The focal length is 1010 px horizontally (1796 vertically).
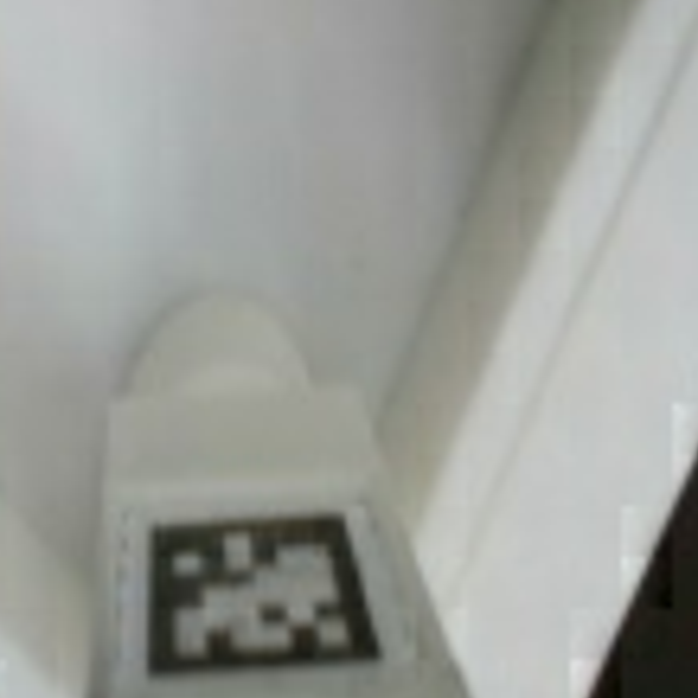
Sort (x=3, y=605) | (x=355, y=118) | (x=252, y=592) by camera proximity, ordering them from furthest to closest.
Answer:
(x=355, y=118) → (x=3, y=605) → (x=252, y=592)

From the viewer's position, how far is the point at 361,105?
15.0cm

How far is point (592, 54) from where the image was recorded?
137mm

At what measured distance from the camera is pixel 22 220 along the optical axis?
5.63 inches

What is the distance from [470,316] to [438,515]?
0.017 meters

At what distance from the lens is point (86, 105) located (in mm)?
143

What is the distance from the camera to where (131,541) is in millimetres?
90

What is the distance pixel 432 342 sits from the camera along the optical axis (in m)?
0.150

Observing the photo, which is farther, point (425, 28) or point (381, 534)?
point (425, 28)

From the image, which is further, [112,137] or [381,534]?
[112,137]

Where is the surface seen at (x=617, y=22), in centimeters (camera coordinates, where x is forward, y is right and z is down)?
(13.4, 3.3, -2.3)

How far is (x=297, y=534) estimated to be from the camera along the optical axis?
0.299 feet

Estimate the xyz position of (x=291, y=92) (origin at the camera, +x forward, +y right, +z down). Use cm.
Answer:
(14.8, -0.8, -2.1)

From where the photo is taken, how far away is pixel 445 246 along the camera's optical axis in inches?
6.11

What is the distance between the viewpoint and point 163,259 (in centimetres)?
14.8

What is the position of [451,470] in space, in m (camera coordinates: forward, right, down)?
(0.134, 0.013, 0.009)

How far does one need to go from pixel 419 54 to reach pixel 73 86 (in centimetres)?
5.0

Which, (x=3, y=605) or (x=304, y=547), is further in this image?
(x=3, y=605)

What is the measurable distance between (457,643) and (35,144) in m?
0.071

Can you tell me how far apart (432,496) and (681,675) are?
0.211ft

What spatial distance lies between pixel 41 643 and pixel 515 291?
67mm

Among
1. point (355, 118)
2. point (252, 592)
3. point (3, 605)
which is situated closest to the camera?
point (252, 592)
